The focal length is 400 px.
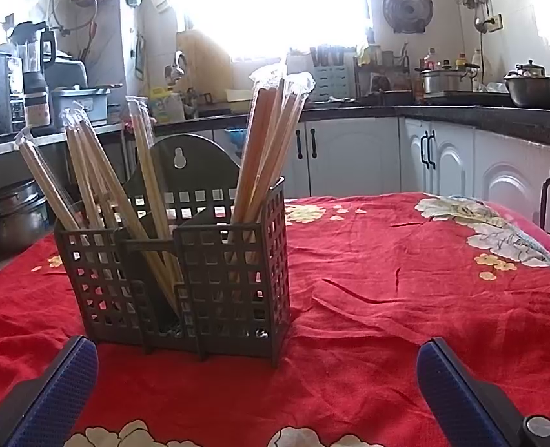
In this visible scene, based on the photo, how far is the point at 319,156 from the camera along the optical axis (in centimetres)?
171.5

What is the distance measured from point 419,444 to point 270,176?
18.0 centimetres

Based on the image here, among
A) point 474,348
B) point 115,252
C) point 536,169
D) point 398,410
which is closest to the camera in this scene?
point 398,410

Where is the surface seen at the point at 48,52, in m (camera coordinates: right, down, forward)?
(-0.830, -0.641, 1.197)

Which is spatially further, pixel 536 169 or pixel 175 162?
pixel 536 169

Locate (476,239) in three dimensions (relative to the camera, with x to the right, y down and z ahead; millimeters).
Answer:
(253, 19, 453)

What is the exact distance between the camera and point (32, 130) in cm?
114.3

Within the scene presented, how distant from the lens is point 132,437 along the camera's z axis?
19.9 centimetres

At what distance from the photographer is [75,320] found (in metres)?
0.34

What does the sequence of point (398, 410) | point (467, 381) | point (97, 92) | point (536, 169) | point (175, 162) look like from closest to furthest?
point (467, 381) → point (398, 410) → point (175, 162) → point (536, 169) → point (97, 92)

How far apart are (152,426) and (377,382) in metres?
0.14

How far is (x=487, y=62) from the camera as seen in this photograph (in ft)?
5.39

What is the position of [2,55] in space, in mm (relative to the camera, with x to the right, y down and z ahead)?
(-858, -545, 960)

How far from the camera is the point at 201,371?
0.27 meters

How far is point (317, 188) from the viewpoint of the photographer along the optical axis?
1758 millimetres

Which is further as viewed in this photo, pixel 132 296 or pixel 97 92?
pixel 97 92

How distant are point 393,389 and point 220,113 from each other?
2.13 m

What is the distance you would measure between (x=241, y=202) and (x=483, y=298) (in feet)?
0.71

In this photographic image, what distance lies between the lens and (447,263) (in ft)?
1.28

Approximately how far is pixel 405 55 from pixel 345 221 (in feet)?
5.88

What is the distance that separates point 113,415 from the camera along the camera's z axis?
220mm

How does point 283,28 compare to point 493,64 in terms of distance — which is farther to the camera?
point 283,28

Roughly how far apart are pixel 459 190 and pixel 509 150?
33.5 cm
